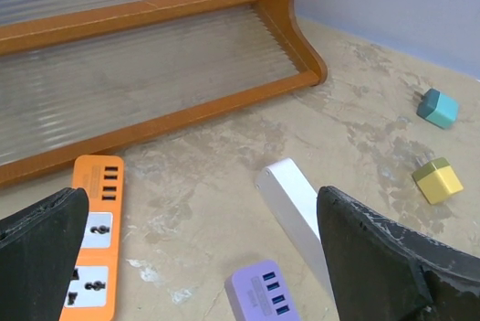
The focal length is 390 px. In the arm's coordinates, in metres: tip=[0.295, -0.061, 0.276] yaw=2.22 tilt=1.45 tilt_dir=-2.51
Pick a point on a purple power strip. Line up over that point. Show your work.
Purple power strip: at (256, 288)
Going straight down, the gripper lands at: (154, 319)
Offset right in the image ≈ 0.089 m
Offset up in the image ≈ 0.024 m
Image right, in the arm's axes = (cos(yaw), sin(yaw)) = (cos(2.22), sin(2.22)) = (-0.605, 0.797)
Image up, in the arm's axes = (-sin(yaw), cos(yaw)) = (-0.797, -0.605)
Move = offset right × image right + offset up × image up = 0.089 × (-0.605, 0.797) + 0.024 × (-0.797, -0.605) = (-0.073, 0.056) m
Target = tip + move = (0.295, -0.061) + (-0.073, 0.056) = (0.222, -0.005) m
Distance to move = √((-0.073)² + 0.056²) = 0.092 m
Lined up before moving (within 0.02 m)? 0.092 ≥ 0.02, so no
